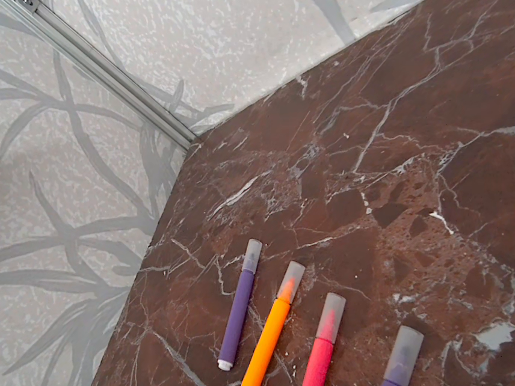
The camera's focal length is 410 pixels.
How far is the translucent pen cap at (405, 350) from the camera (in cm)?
26.1
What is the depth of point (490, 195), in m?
0.287
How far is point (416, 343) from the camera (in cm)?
26.9
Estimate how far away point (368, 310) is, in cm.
31.7
